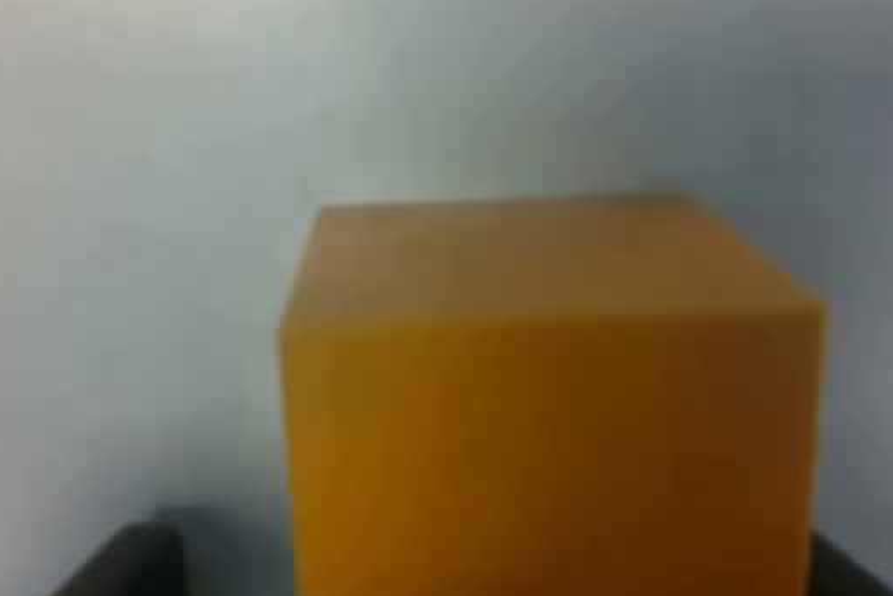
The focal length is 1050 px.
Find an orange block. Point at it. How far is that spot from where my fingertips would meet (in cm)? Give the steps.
Where the fingertips would meet: pixel (429, 564), depth: about 12.0 cm
Orange block: pixel (551, 399), depth: about 8.6 cm
Ahead = object depth - fingertip depth = 8.6 - 12.0 = -3.4 cm
Right of the fingertips: about 0.9 cm
Down from the fingertips: about -2.2 cm
Total distance = sqrt(ahead^2 + right^2 + down^2) = sqrt((-3.4)^2 + 0.9^2 + (-2.2)^2) = 4.1 cm
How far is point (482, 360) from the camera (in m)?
0.084
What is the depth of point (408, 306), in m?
0.086
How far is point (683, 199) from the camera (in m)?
0.112
